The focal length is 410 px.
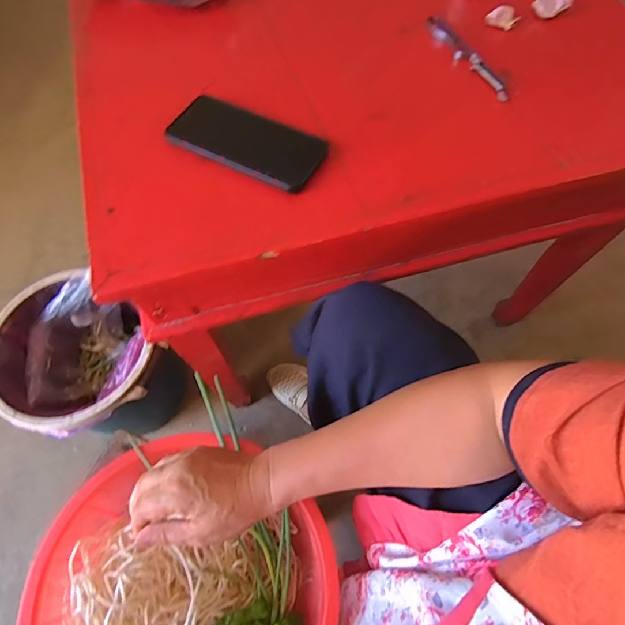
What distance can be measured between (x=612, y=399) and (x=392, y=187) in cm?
27.2

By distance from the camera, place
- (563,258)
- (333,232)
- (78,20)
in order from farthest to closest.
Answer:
(563,258) → (78,20) → (333,232)

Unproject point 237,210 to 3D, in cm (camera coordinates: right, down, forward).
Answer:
(-7.2, -9.8, 39.6)

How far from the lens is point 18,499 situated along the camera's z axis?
806 mm

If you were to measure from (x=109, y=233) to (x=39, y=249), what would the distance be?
31.78 inches

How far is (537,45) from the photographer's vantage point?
514 millimetres

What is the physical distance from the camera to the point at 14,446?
0.840 meters

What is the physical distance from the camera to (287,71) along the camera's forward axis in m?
0.490

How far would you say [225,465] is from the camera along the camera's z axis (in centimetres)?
36.4

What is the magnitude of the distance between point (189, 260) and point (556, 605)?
0.353m

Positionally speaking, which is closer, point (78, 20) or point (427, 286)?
point (78, 20)

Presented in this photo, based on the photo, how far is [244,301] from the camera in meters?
0.486

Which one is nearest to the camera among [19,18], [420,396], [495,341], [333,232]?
[420,396]

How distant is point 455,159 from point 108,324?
65.3 centimetres

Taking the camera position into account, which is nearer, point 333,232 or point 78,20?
point 333,232

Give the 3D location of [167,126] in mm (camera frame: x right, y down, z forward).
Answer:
(-153, -196, 433)

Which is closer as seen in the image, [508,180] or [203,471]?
[203,471]

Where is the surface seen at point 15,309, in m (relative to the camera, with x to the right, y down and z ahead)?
(-0.482, -0.004, 0.664)

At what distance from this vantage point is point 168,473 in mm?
356

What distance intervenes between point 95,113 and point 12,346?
0.428 m

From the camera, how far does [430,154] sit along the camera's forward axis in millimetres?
440

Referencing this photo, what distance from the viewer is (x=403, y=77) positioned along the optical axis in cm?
49.4

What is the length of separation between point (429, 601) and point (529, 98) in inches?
20.75
